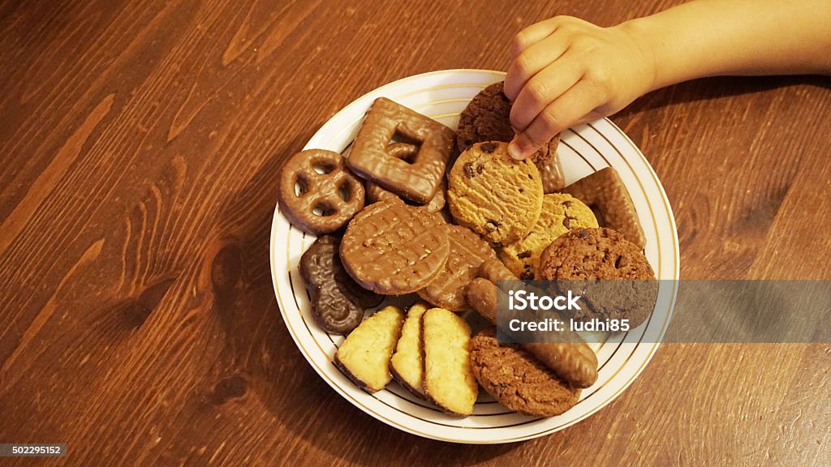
Set the gripper width for the embossed patterned biscuit located at (394, 247): how wide is it? I need it in centimetres. Reply in plain English. Answer: Somewhere near 6.0 centimetres.
the square chocolate biscuit located at (394, 168), width
I need it in centimetres. Reply in plain English. Answer: Close to 5.5 centimetres.
Tell me how wide the white ceramic plate located at (577, 166) is. I need it in centimetres. Reply in plain English. Answer: The white ceramic plate located at (577, 166): about 22.4 centimetres.
Width of the pile of assorted biscuits located at (452, 252) greater than 48 centimetres? True or false? Answer: False
